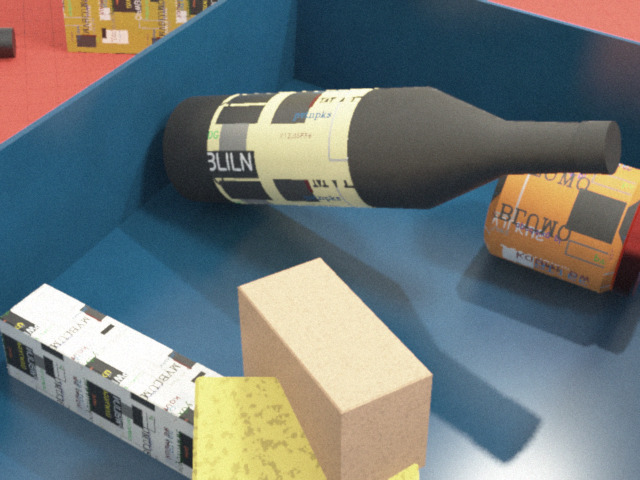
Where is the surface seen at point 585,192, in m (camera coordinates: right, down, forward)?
(0.168, -0.030, 0.630)

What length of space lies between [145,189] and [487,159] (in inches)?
10.35

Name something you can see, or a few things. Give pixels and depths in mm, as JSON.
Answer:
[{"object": "box", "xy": [337, 372], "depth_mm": 436}]

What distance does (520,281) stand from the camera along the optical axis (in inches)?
26.79

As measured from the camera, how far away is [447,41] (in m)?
0.786

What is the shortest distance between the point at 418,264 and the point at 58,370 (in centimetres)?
26.0

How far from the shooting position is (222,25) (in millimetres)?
735

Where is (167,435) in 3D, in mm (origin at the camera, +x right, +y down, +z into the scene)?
(-80, 103, 523)

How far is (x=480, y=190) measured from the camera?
0.762 m

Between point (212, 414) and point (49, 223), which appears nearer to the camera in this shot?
point (212, 414)

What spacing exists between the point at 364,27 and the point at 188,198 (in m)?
0.222

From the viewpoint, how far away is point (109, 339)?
21.54 inches

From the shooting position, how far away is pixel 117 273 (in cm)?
66.1

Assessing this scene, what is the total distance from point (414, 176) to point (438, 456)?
0.533 ft

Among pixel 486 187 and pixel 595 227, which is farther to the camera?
pixel 486 187

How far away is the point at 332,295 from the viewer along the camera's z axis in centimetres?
47.9

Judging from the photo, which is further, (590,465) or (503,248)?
(503,248)

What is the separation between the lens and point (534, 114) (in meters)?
0.784
